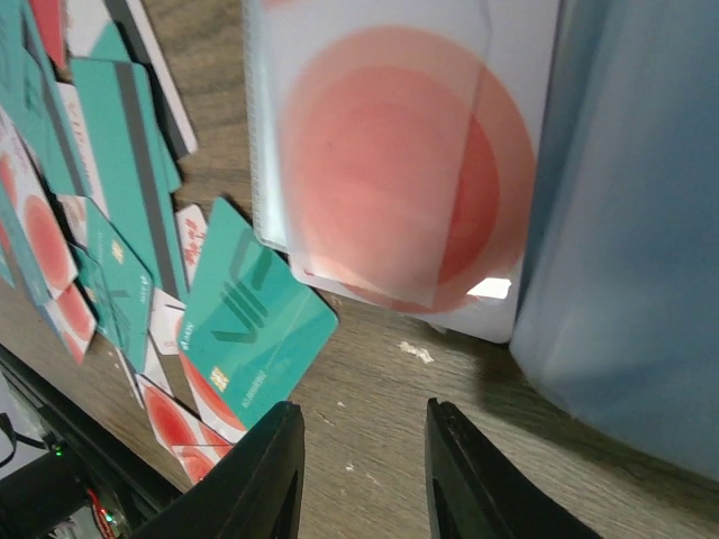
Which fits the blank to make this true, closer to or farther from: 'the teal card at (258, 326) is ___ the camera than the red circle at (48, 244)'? Closer to.
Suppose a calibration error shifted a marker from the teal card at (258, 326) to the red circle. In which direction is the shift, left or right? Left.
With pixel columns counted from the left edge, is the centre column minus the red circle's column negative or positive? Positive.
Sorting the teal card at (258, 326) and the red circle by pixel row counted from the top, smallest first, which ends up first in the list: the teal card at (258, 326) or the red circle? The red circle.
